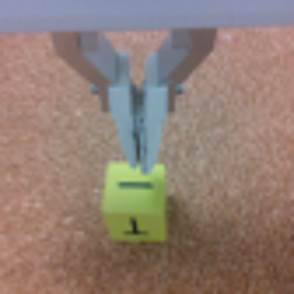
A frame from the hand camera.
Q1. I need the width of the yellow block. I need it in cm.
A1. 3.5

